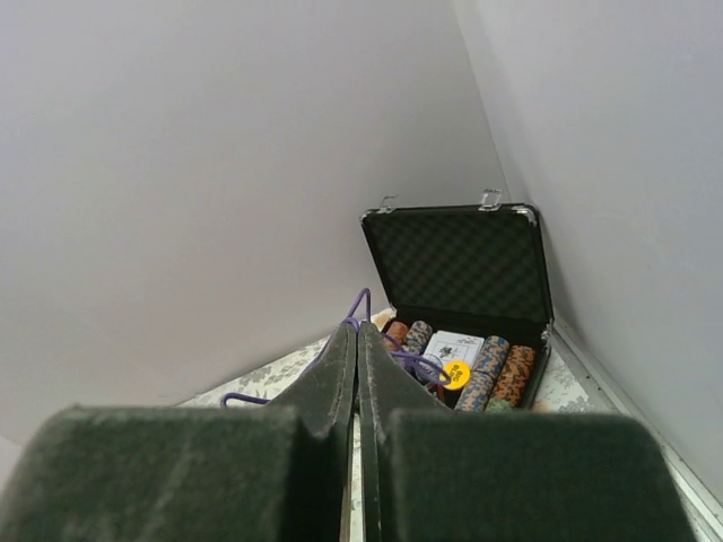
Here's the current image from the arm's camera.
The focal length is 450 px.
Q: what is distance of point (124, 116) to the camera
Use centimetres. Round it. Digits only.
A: 66
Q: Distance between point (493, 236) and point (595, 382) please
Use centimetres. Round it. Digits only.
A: 25
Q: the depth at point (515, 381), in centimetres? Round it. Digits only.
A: 63
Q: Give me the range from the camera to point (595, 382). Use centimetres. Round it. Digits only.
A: 62
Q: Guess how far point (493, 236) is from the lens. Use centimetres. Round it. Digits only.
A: 63
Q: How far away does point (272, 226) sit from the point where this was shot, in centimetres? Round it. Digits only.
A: 79
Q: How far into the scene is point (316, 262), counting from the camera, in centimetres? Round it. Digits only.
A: 85
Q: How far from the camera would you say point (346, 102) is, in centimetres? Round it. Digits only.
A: 70
